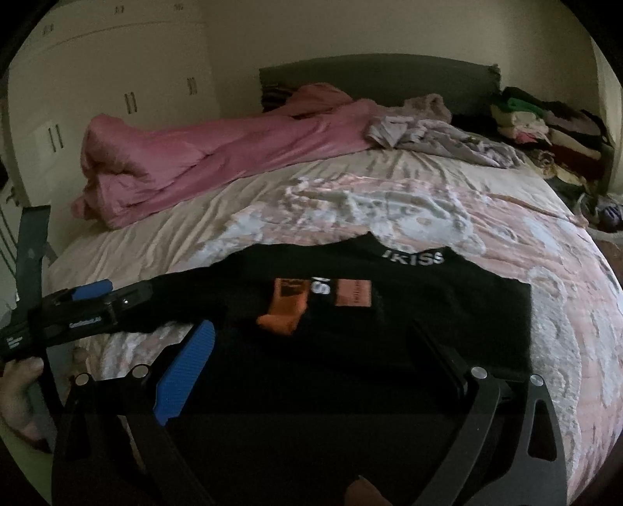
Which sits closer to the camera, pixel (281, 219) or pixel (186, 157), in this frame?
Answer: Pixel (281, 219).
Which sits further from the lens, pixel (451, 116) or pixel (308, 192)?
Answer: Pixel (451, 116).
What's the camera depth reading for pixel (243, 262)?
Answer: Roughly 0.351 metres.
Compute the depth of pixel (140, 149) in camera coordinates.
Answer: Roughly 0.559 metres.
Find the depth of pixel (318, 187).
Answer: Roughly 0.580 metres.
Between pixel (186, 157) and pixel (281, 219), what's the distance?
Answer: Roughly 0.509 metres.
